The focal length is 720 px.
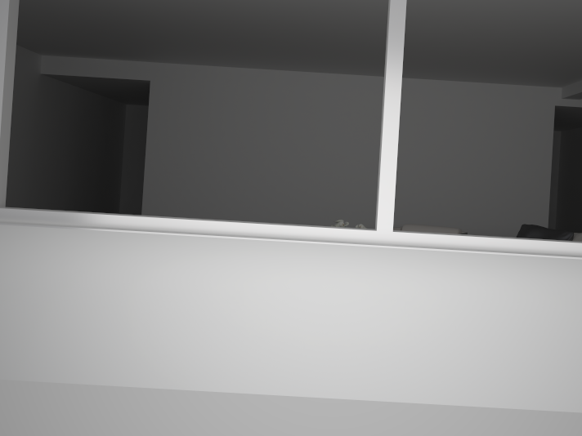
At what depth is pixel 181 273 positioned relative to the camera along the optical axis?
3911 mm

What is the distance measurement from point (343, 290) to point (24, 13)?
4.47m

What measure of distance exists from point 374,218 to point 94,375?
5.71 m

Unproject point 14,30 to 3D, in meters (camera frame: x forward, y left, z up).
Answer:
(3.63, 1.39, 0.94)

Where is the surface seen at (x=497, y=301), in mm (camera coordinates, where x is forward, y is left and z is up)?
(3842, -1106, -449)

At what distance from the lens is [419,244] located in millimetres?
3529

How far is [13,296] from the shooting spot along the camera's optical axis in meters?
3.96

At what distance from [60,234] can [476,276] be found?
2228mm

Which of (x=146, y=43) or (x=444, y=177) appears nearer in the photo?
(x=146, y=43)

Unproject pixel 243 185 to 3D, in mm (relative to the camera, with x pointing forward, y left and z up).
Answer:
(9252, 599, 415)

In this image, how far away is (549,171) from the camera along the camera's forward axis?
906cm

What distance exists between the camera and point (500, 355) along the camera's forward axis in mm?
3859

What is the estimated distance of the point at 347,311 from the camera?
388 centimetres

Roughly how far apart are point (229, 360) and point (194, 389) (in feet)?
0.79

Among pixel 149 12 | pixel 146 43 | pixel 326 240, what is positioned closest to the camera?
pixel 326 240

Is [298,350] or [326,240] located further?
[298,350]

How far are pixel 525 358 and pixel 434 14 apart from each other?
2.86 meters

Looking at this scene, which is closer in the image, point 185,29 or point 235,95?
point 185,29

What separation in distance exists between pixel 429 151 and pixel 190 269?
229 inches

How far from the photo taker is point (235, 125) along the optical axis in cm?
921

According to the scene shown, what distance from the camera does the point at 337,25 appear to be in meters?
6.17

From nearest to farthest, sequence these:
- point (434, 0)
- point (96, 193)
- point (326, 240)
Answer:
point (326, 240) < point (434, 0) < point (96, 193)

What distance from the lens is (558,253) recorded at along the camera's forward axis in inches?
138
